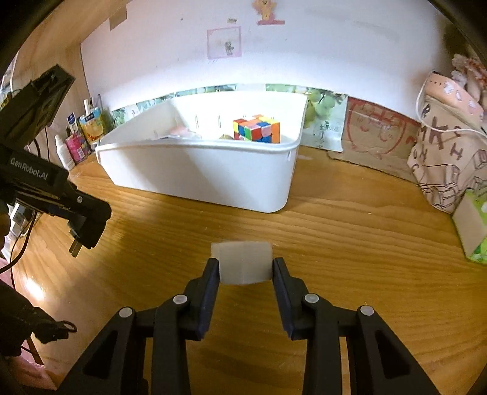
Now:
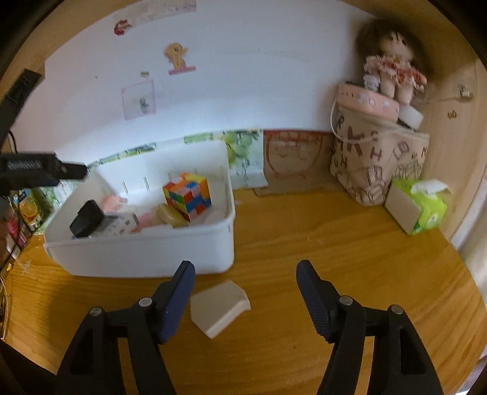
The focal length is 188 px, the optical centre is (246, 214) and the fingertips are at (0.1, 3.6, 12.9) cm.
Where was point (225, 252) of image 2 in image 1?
[278, 187]
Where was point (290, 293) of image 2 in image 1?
[333, 260]
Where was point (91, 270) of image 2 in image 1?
[137, 181]
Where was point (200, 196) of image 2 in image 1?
[269, 138]
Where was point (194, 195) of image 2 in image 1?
[263, 134]
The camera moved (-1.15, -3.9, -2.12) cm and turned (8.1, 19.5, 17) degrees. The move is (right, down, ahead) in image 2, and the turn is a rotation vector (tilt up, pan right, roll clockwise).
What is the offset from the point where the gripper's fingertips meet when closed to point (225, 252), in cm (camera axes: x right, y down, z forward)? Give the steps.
In image 1: (278, 187)
Lens distortion: small
Without the rotation = (278, 187) rotated by (-8.1, -19.5, -17) degrees = (209, 215)
Disparity in y = 215 - 252 = -37 px
Pixels from centre = 215 - 214 = 1 px
Depth = (focal length · move down - pixels from centre · move ahead) / disparity = (188 · (-3.9) - 1 · (-2.12)) / (-37) = (-733.2 - (-2.12)) / (-37) = -731.08 / (-37) = 19.8 cm
Right of the camera = (x - centre x) · depth / focal length = (225 - 246) · 19.8 / 188 = -2.2 cm
Down from the camera = (y - centre y) · depth / focal length = (252 - 214) · 19.8 / 188 = 4.0 cm
From the fingertips = (right, down, depth) - fingertips = (-2.2, 4.0, 19.8) - (0.1, 3.6, 12.9) = (-2.3, 0.4, 6.9) cm
Is that point where the fingertips would close? no
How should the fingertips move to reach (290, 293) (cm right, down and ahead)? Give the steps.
In image 1: (333, 260)
Lens distortion: too large to triangulate
Depth ≈ 19.4 cm
Right of the camera ≈ 5.0 cm
Down from the camera ≈ 8.9 cm
From the fingertips = (right, down, depth) - fingertips = (5.0, 8.9, 19.4) - (0.1, 3.6, 12.9) = (4.9, 5.3, 6.5) cm
Is that point where the fingertips would close? no
